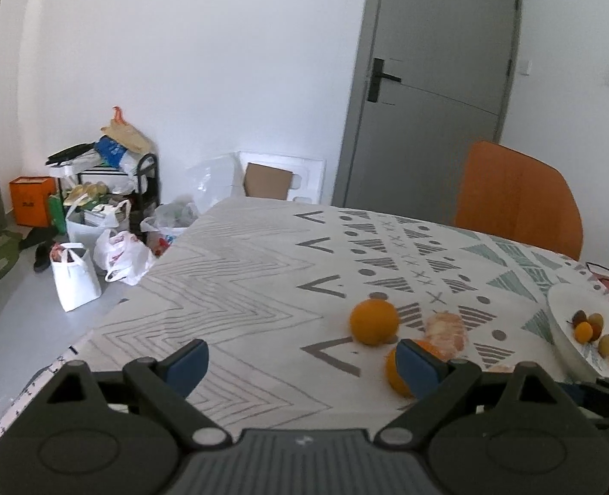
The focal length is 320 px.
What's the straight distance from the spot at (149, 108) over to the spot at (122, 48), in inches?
Close to 16.9 inches.

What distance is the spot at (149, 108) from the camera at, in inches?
Close to 58.5 inches.

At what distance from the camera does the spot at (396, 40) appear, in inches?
That's 51.3 inches.

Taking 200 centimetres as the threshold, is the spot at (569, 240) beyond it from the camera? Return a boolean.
False

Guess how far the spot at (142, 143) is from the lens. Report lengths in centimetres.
Estimated at 147.4 centimetres.

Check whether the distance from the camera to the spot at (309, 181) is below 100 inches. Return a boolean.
True

